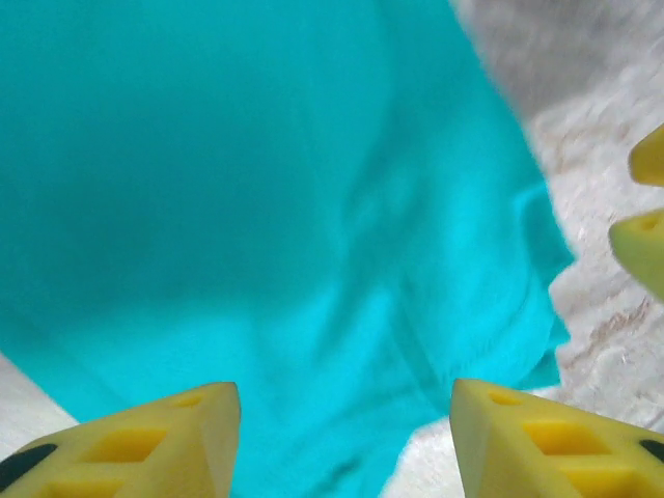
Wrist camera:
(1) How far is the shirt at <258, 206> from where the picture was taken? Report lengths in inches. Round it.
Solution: 6 inches.
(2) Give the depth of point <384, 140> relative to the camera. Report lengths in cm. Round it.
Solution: 17 centimeters.
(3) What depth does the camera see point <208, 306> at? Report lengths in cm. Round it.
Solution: 16 centimeters.
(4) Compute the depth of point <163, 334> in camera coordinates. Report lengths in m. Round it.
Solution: 0.15 meters.
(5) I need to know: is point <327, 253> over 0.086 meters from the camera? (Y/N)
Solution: Y.
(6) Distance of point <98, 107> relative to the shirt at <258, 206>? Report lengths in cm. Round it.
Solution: 6 centimeters.
